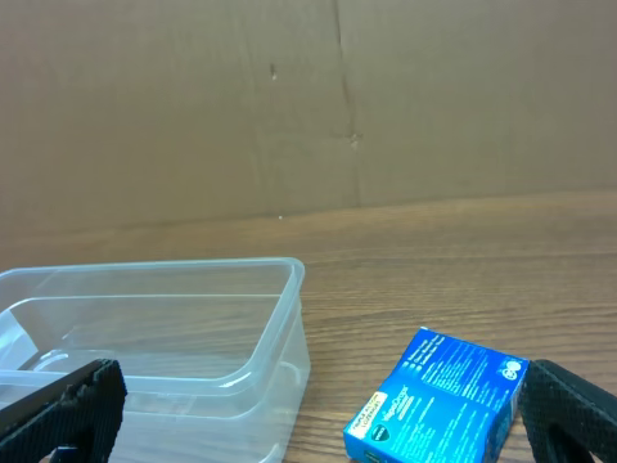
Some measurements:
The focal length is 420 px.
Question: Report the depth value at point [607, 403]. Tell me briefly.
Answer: The range from the camera to point [607, 403] is 6.9 centimeters.

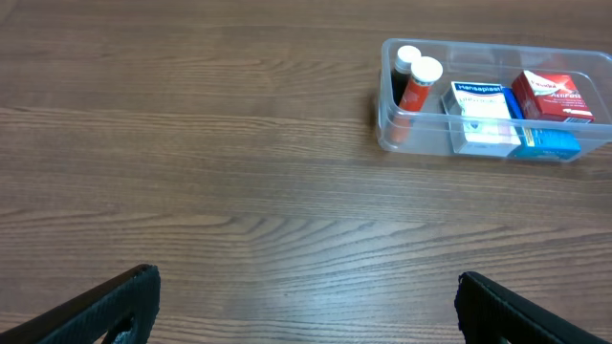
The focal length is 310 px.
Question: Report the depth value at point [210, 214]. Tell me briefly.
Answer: The range from the camera to point [210, 214] is 40.1 centimeters.

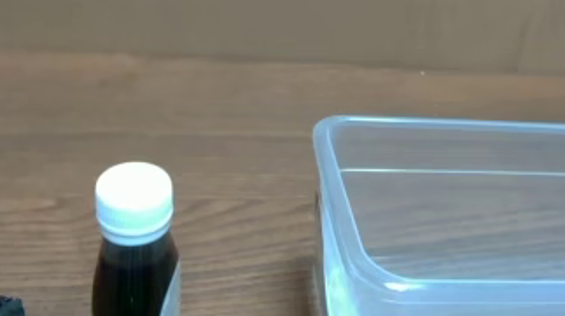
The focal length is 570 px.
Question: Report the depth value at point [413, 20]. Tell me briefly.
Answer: The range from the camera to point [413, 20] is 62.7 centimeters.

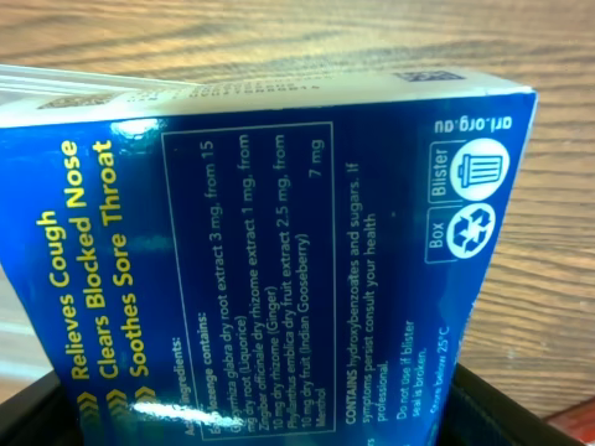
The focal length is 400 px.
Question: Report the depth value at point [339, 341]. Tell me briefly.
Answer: The range from the camera to point [339, 341] is 6.6 centimeters.

